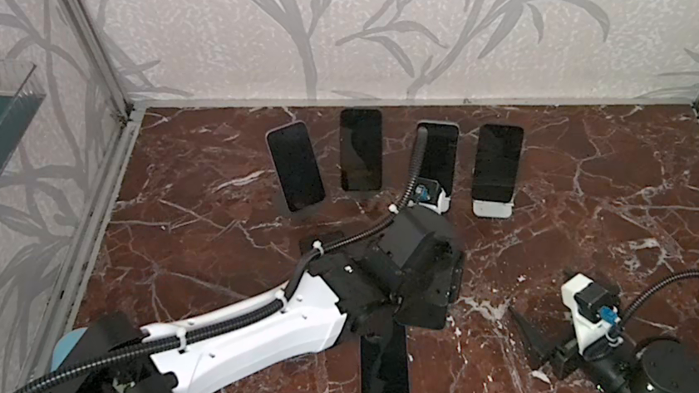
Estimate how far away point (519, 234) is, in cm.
105.7
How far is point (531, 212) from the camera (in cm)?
108.3
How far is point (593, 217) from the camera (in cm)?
108.0
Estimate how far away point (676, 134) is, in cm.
120.8
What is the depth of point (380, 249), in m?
0.65
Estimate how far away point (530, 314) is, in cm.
95.8
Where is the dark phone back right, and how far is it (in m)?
(492, 184), 1.047 m
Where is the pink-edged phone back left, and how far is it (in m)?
(291, 145), 0.991 m
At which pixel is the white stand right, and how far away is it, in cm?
(482, 208), 107.5 cm
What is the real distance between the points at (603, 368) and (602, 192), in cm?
46.8
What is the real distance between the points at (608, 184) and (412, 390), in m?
0.53
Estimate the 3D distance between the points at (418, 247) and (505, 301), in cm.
40.4
